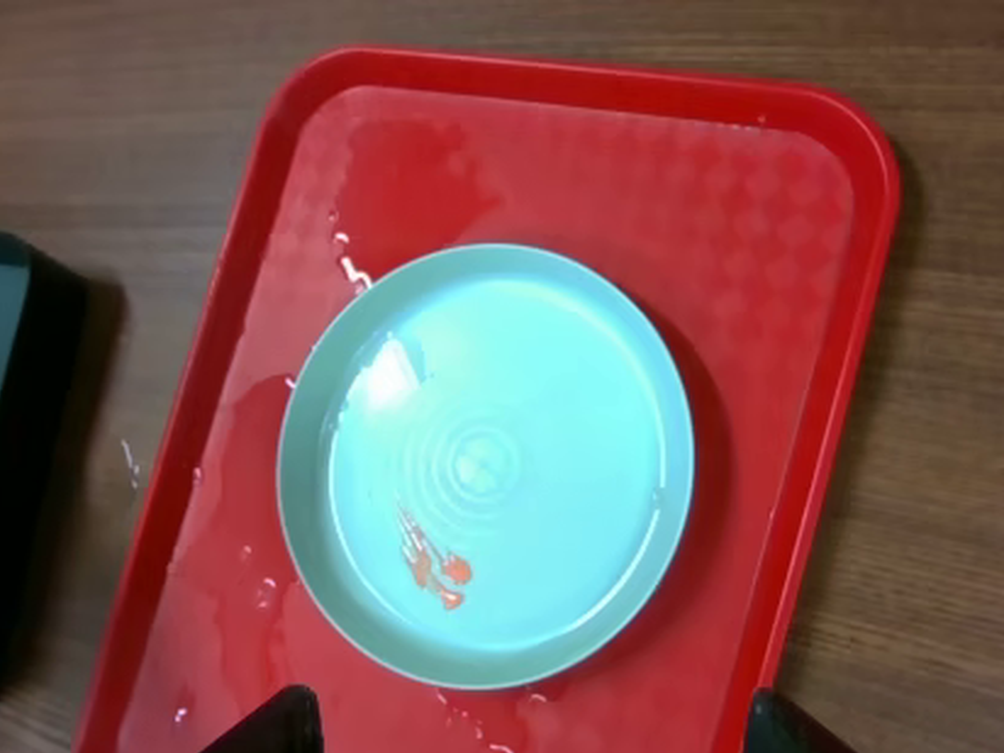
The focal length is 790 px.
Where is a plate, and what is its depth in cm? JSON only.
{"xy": [486, 442], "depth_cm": 34.5}
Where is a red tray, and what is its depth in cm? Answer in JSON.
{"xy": [698, 181], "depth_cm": 33.1}
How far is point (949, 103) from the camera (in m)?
0.31
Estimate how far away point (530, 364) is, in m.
0.34
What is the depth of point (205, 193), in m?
0.42
